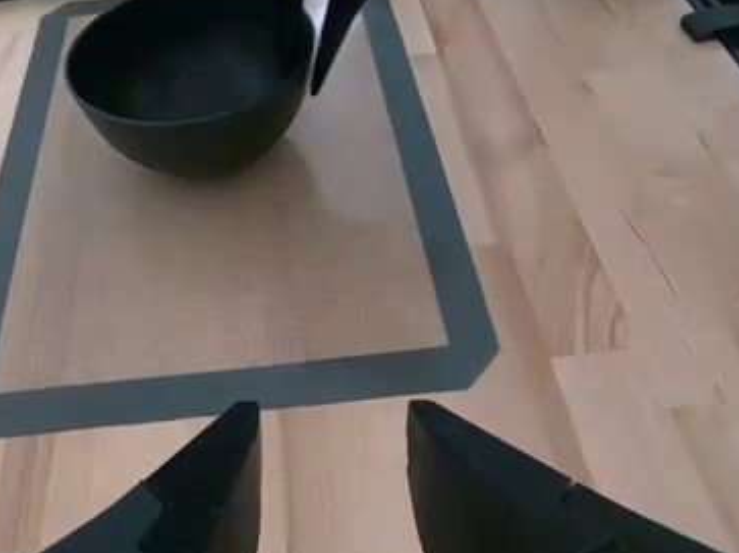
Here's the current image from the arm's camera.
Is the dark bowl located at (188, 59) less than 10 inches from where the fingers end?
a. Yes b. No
b
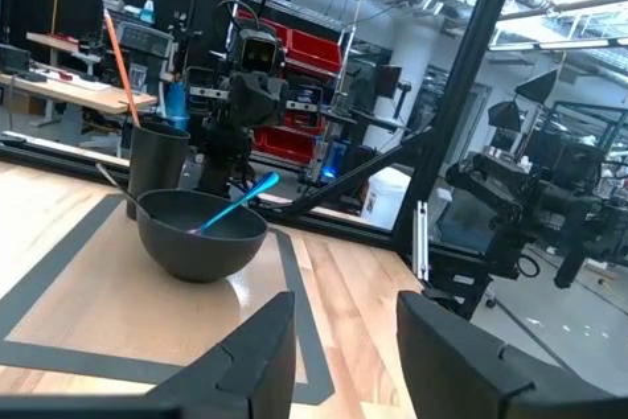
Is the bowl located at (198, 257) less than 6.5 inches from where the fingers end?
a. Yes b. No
b
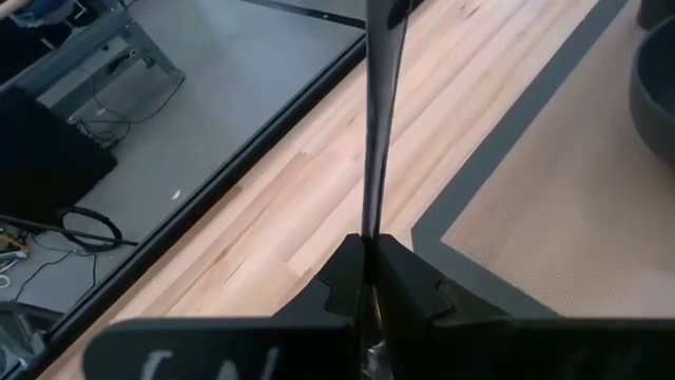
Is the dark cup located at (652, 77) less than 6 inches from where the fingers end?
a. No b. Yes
a
